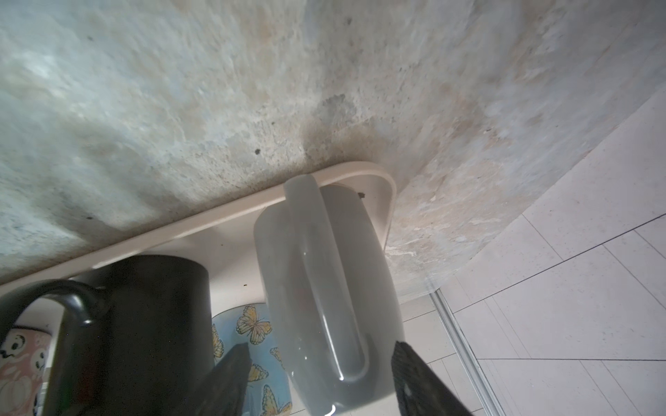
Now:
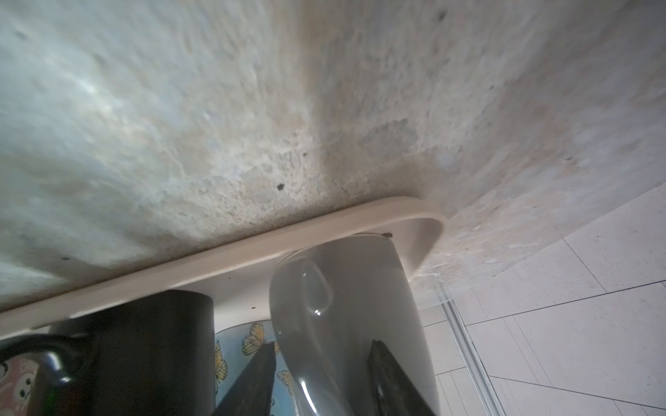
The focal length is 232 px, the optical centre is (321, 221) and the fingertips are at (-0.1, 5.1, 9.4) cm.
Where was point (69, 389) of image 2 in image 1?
[90, 330]
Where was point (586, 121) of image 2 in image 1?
[487, 96]
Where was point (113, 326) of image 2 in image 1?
[126, 285]
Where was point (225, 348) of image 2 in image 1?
[221, 329]
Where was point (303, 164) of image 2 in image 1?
[272, 131]
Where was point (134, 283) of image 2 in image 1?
[143, 239]
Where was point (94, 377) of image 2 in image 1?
[110, 327]
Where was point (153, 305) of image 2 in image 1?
[158, 269]
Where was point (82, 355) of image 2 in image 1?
[100, 305]
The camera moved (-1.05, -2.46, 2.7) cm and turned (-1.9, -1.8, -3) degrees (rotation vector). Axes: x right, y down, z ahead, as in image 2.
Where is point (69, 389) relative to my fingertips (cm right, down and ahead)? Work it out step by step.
Same point in image 1: (90, 330)
Lens distortion: small
Corrected for the turn = (90, 330) rotated by (1.9, 1.8, 3) degrees = (102, 306)
Parallax in y = 306 − 389 = -83 px
Pixels from centre = 306 − 221 = 85 px
Depth = (focal length × move down − pixels from centre × move ahead) / parallax = (232 × (-2.46) − 85 × 2.7) / (-83) = (-570.72 − 229.5) / (-83) = -800.22 / (-83) = 9.6 cm
Right of the camera ≈ -10.5 cm
Down from the camera ≈ 6.6 cm
From the fingertips = (right, down, depth) − fingertips = (-10.5, 6.6, 9.6) − (-0.1, 5.1, 9.4) = (-10.4, 1.5, 0.2) cm
Is that point where the fingertips would close? no
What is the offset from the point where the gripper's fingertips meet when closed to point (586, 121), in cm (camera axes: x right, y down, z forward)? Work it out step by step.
Same point in image 1: (487, 96)
Lens distortion: small
Corrected for the turn = (487, 96) rotated by (1.9, 1.8, 3) degrees = (508, 92)
Parallax in x = 508 − 586 = -78 px
Pixels from centre = 508 − 321 = 187 px
Depth = (focal length × move right − pixels from centre × move ahead) / parallax = (232 × (-1.05) − 187 × 2.7) / (-78) = (-243.6 − 504.9) / (-78) = -748.5 / (-78) = 9.6 cm
Right of the camera ≈ 11.0 cm
Down from the camera ≈ -3.9 cm
From the fingertips = (right, down, depth) − fingertips = (11.0, -3.9, 9.6) − (-0.1, 5.1, 9.4) = (11.1, -9.0, 0.2) cm
Is that point where the fingertips would close? no
